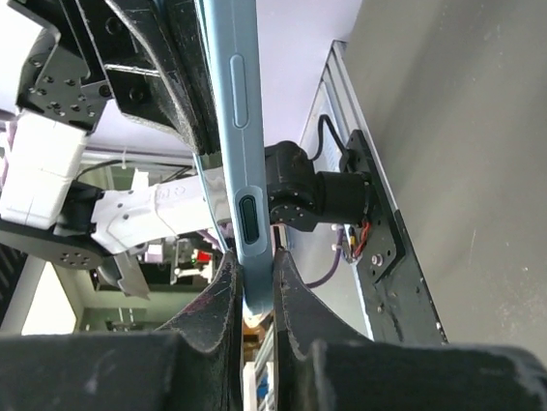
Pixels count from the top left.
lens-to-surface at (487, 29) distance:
11.3 inches
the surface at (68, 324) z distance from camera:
138.9 inches
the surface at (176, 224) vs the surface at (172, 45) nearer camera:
the surface at (172, 45)
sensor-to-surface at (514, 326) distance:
9.7 inches
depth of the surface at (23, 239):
15.7 inches
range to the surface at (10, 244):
15.9 inches
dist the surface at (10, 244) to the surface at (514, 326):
18.6 inches
